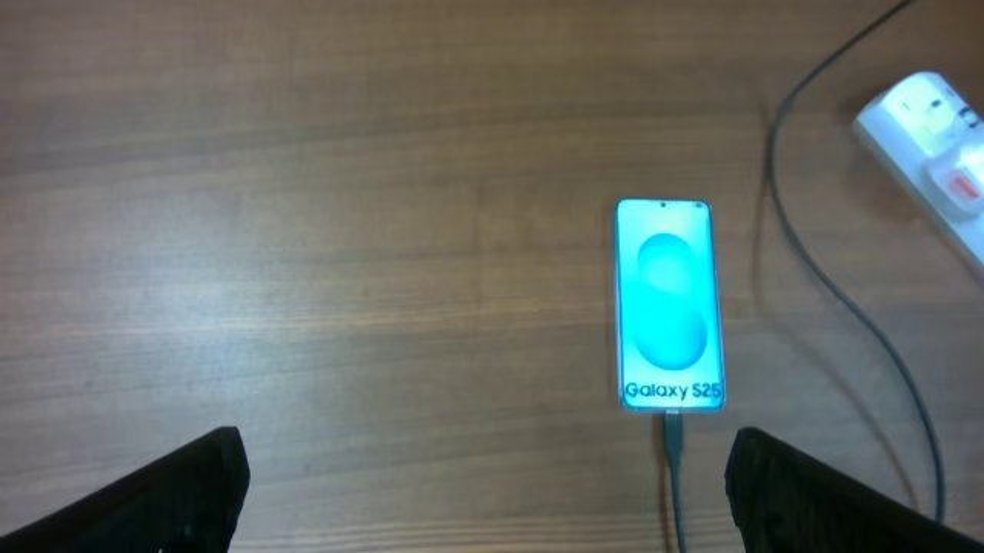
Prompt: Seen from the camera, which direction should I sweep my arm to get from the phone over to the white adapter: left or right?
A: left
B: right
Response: B

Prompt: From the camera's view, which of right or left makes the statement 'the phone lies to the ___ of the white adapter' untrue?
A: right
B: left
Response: A

